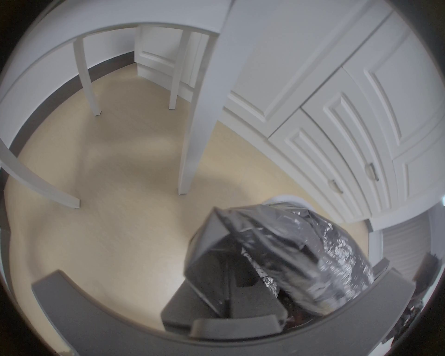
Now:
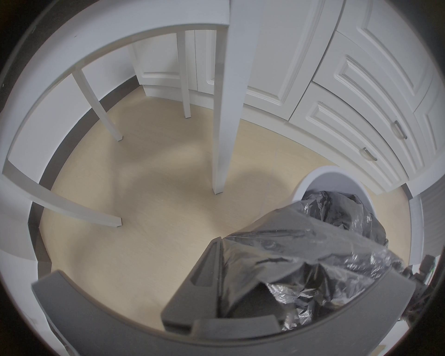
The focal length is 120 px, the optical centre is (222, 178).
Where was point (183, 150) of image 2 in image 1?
[157, 142]
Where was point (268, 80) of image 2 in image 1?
[259, 95]
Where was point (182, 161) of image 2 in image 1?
[153, 153]
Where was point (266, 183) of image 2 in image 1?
[232, 193]
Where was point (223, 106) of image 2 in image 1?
[195, 116]
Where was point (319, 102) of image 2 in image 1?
[301, 128]
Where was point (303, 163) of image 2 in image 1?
[271, 180]
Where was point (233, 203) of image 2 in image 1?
[194, 207]
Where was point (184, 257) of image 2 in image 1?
[137, 252]
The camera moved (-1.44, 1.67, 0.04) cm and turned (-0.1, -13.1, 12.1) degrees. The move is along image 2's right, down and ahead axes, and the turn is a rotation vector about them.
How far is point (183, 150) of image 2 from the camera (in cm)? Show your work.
Match in image 1: (157, 142)
Lens distortion: too large to triangulate
Depth by eye ≈ 41.4 cm
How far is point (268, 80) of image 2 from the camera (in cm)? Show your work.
Match in image 1: (259, 95)
Lens distortion: too large to triangulate
Depth by eye ≈ 31.5 cm
